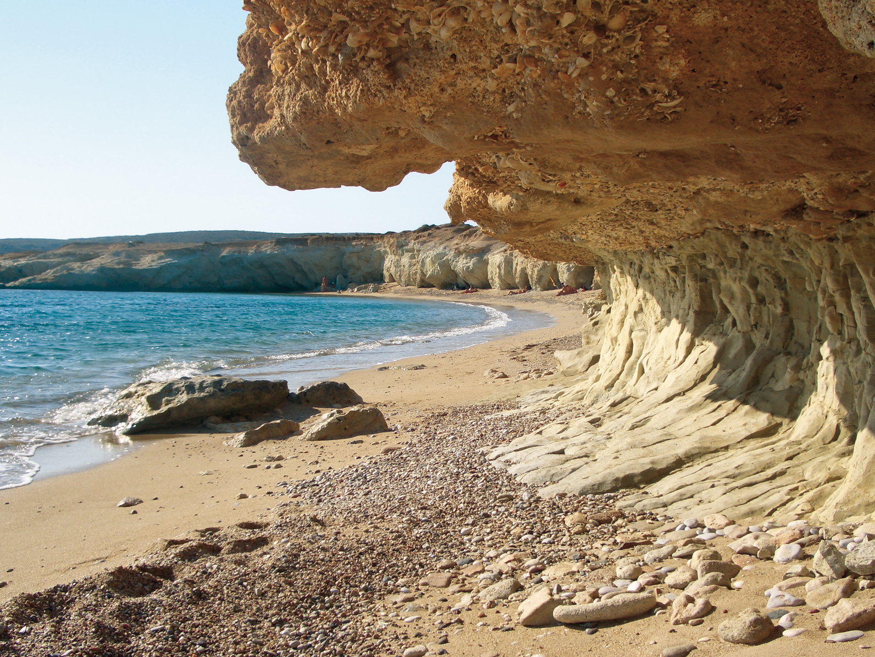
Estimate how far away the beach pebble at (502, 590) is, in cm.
339.5
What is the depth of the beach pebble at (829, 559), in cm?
285.1
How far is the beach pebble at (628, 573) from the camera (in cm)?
334.0
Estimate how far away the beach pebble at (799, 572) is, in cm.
300.7
